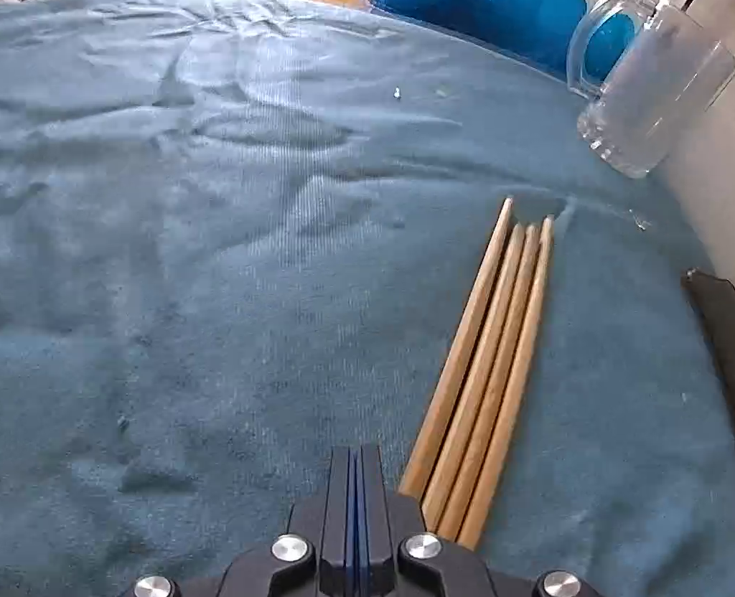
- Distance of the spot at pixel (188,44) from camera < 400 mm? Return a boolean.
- true
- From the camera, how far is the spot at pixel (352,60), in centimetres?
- 26.3 cm
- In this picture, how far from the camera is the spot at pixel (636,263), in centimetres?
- 24.1 cm
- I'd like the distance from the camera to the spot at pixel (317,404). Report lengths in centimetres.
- 13.2 cm
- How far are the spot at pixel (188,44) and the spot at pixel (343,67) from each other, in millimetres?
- 100 mm
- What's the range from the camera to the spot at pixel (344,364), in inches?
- 5.6 in
